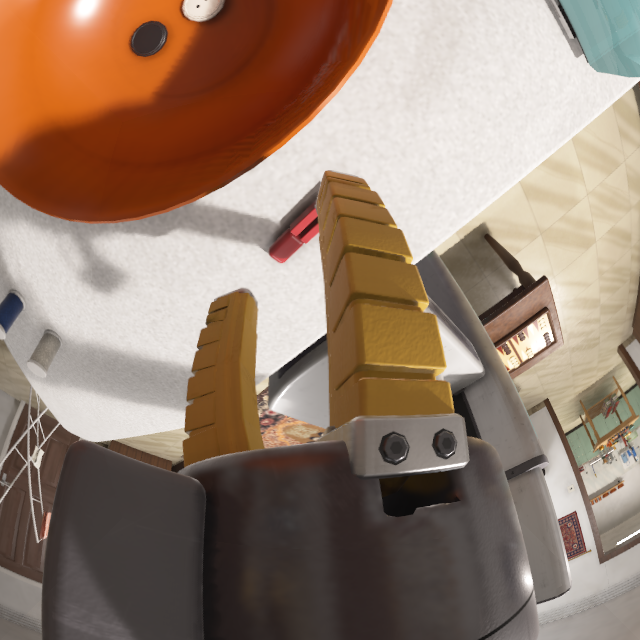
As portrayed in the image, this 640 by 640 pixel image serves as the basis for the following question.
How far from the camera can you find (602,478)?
3.523 meters

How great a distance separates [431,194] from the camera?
0.597ft

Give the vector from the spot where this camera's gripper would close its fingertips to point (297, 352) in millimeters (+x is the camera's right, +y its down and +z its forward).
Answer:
(-20, 51, 152)

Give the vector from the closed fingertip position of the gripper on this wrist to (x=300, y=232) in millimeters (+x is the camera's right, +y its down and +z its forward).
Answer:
(-11, -42, 57)

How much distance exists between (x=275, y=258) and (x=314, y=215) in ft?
0.138

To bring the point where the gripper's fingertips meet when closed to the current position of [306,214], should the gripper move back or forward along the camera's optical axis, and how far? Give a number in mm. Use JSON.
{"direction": "forward", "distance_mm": 40}

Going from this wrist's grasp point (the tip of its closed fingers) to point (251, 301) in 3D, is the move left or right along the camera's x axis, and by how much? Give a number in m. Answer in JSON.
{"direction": "left", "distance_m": 0.031}

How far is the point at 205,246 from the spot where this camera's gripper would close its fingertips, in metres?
0.107

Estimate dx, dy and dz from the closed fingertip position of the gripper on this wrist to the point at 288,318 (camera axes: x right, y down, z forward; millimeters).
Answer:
(-26, 17, 116)

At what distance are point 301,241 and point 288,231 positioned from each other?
0.037 ft

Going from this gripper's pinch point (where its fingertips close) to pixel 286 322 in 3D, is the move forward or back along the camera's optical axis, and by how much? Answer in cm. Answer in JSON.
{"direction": "forward", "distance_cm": 12.0}

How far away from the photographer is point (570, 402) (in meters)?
3.050

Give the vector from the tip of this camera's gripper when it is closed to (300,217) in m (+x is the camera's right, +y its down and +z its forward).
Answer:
(-0.011, -0.049, 0.045)

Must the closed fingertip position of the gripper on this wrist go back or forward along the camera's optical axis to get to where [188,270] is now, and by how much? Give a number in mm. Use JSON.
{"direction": "forward", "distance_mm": 72}

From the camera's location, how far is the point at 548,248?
4.069 feet

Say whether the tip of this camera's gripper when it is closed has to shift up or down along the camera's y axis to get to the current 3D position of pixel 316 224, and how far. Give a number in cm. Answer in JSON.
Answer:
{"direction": "up", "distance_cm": 4.4}

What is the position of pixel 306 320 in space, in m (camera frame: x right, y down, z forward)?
(-0.012, 0.000, 0.260)

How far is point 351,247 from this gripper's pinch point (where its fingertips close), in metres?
0.080

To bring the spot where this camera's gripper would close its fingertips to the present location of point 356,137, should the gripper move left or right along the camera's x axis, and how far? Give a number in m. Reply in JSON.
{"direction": "right", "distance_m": 0.024}
